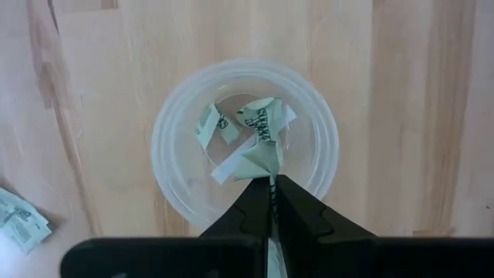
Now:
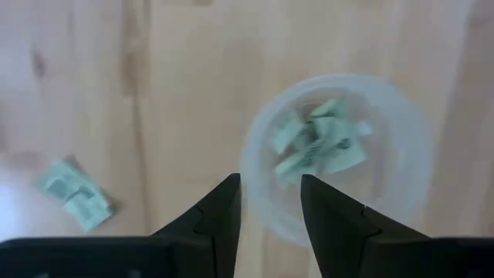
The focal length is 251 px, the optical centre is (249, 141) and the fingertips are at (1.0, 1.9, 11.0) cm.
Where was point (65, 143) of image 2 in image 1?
out of view
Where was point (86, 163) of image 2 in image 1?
[17, 182]
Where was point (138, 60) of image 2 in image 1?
[54, 71]
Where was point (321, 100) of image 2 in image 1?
[242, 90]
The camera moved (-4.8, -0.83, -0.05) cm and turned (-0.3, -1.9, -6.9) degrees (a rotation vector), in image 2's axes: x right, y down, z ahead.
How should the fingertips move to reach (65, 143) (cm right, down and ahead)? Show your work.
Same point in image 1: out of view, so can't triangulate
Depth by eye ≈ 20.5 cm
Right of the camera ≈ -15.2 cm
Down from the camera ≈ 0.2 cm
From the fingertips = (right, down, depth) − fingertips = (-15.2, 0.2, 20.5) − (1.0, 1.9, 11.0) = (-16.2, -1.7, 9.5) cm
If I closed now, would that point be between the fingertips? no
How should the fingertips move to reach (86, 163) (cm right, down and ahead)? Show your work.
Same point in image 1: (17, 182)
Lens distortion: small
Without the rotation = (17, 182) rotated by (0.3, 1.9, 6.9) degrees = (29, 153)
Disparity in x = 29 − 86 = -57 px
Pixels from centre = 29 − 249 = -220 px
Depth = (focal length × move right − pixels from centre × move ahead) ÷ disparity = (251 × (-4.8) − (-220) × (-0.05)) ÷ (-57) = (-1204.8 − 11) ÷ (-57) = -1215.8 ÷ (-57) = 21.3 cm
Right of the camera = (x − centre x) × depth ÷ focal length = (86 − 249) × 21.3 ÷ 251 = -13.8 cm
Down from the camera = (y − centre y) × depth ÷ focal length = (163 − 141) × 21.3 ÷ 251 = 1.9 cm
From the fingertips = (right, down, depth) − fingertips = (-13.8, 1.9, 21.3) − (1.0, 1.9, 11.0) = (-14.8, 0.0, 10.3) cm
If I closed now, would that point be between the fingertips? no
